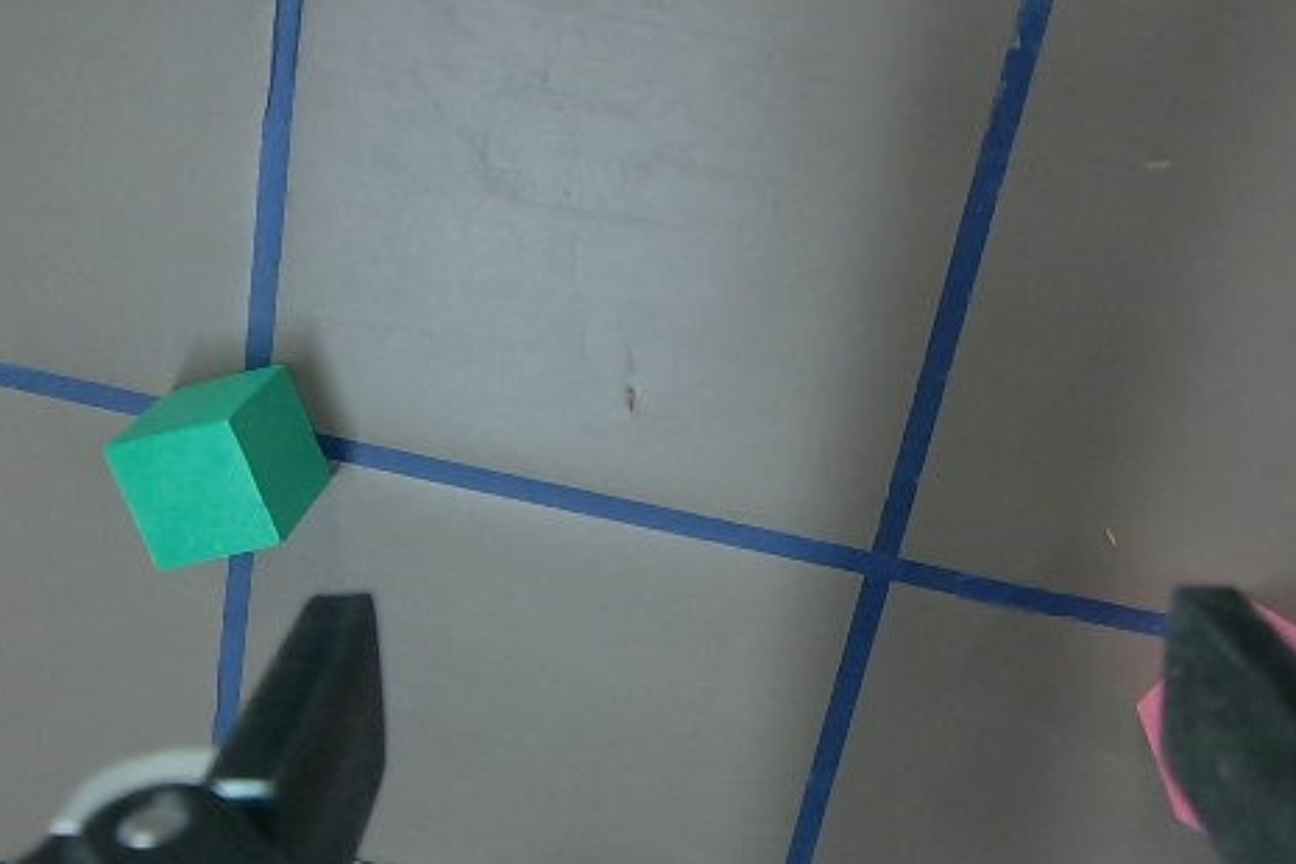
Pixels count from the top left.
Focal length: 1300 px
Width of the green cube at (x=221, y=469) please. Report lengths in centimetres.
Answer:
6.8
